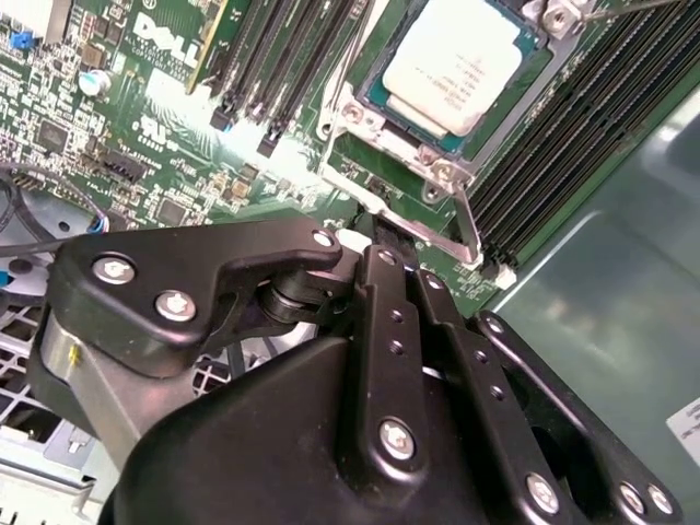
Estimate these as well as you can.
**Where along the depth axis is the spot at pixel (590, 433), counting from the camera?**
roughly 9.6 cm

**Tell me the distance from the camera to the cpu at (464, 61).**
roughly 16.7 cm

**How far off is the spot at pixel (466, 296) from whoever took this picture?**
roughly 23.4 cm

